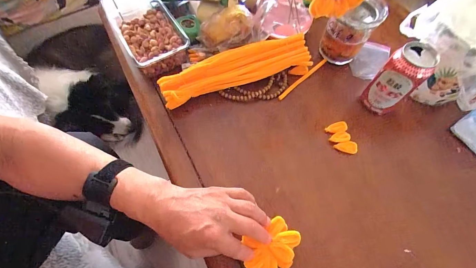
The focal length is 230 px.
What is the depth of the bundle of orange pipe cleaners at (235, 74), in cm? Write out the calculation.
Opposite edges: (160, 92), (305, 46)
Actual span: about 29.6 cm
Apparent span = sqrt((305 - 160)^2 + (92 - 46)^2) = 152 px
Depth = focal length * actual span / apparent span = 230 * 29.6 / 152 = 44.8 cm
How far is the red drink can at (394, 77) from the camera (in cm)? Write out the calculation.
Opposite edges: (430, 45), (367, 109)
Actual span: about 15.9 cm
Apparent span = sqrt((430 - 367)^2 + (109 - 45)^2) = 90 px
Depth = focal length * actual span / apparent span = 230 * 15.9 / 90 = 40.6 cm
